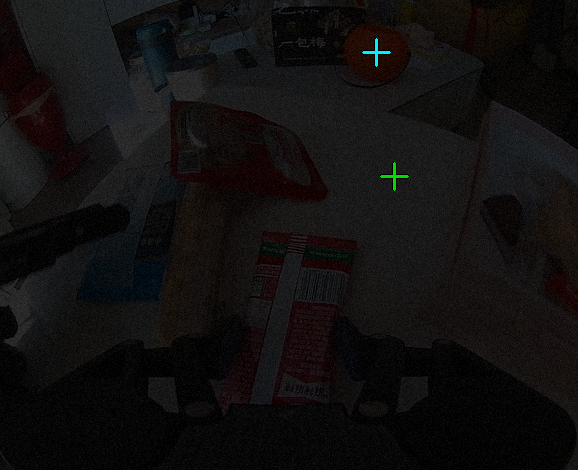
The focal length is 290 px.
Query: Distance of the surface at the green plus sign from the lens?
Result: 0.240 m
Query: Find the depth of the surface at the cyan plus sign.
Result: 0.531 m
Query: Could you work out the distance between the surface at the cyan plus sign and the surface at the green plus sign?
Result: 0.464 m
